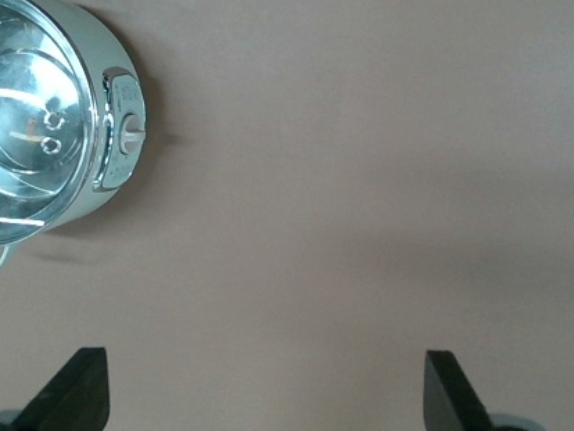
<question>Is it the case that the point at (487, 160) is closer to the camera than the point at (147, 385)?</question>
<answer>Yes.</answer>
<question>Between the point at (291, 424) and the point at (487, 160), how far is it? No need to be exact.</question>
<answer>About 15 inches.</answer>
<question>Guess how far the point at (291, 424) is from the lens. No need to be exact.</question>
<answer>About 26 inches.</answer>
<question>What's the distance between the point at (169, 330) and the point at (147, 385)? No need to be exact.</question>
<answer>About 3 inches.</answer>
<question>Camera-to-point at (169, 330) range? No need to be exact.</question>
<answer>About 26 inches.</answer>
